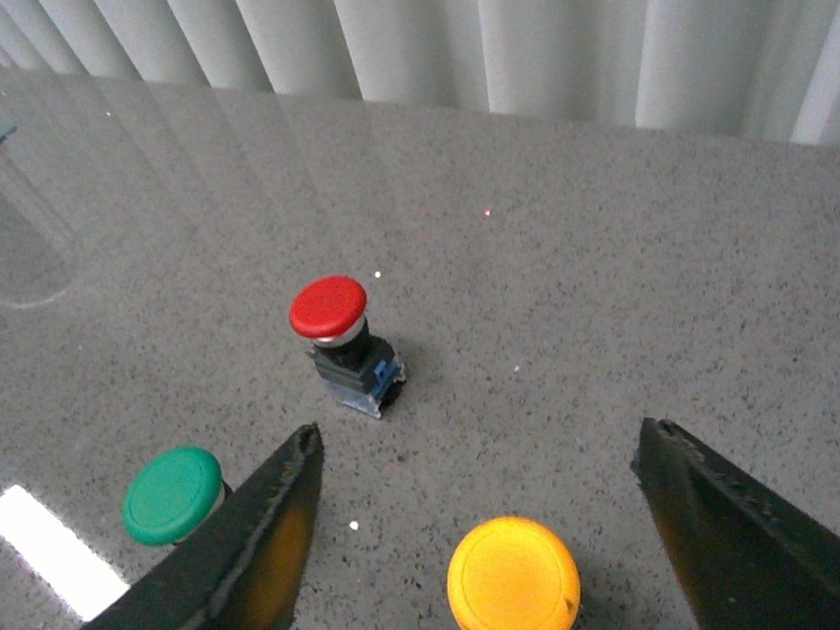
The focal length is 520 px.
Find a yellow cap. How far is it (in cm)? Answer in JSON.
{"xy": [515, 580], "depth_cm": 15.4}
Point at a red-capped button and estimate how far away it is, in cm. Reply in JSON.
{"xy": [328, 307], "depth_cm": 25.7}
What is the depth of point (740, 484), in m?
0.077
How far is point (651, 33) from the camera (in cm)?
37.9
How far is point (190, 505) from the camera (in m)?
0.193
